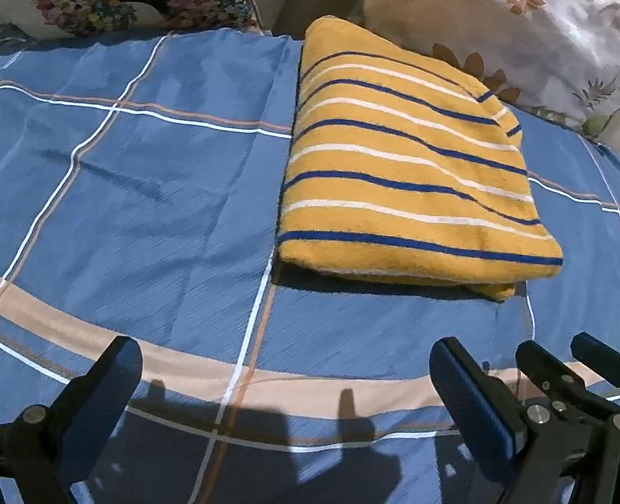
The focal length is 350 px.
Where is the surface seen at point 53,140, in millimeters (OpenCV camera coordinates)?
(-229, -98, 236)

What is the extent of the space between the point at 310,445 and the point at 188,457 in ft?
0.221

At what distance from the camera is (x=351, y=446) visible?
0.571ft

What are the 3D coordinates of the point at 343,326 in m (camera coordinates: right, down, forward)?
(0.021, 0.046, 0.211)

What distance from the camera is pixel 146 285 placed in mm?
200

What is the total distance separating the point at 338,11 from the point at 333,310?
1.260 feet

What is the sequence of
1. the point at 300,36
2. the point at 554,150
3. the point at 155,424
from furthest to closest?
the point at 300,36
the point at 554,150
the point at 155,424

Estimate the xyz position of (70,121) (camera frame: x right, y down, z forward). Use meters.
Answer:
(-0.221, -0.120, 0.249)

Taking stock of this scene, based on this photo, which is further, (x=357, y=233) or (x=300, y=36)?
(x=300, y=36)

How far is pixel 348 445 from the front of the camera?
0.571 ft

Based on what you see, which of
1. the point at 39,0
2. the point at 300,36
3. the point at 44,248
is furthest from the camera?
the point at 300,36

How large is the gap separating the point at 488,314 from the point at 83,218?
306 millimetres

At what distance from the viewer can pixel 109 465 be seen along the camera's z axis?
0.144m

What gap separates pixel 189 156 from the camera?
0.253m

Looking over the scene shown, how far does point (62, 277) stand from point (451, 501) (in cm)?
29.4

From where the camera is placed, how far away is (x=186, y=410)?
17.0 cm

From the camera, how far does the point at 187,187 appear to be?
0.783 feet

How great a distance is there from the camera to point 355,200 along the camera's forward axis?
7.83 inches

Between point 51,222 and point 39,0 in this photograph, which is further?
point 39,0

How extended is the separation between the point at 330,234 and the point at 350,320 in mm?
59

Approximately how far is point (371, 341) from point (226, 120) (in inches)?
8.35

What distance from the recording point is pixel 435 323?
0.222 metres

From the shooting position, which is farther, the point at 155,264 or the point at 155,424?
the point at 155,264
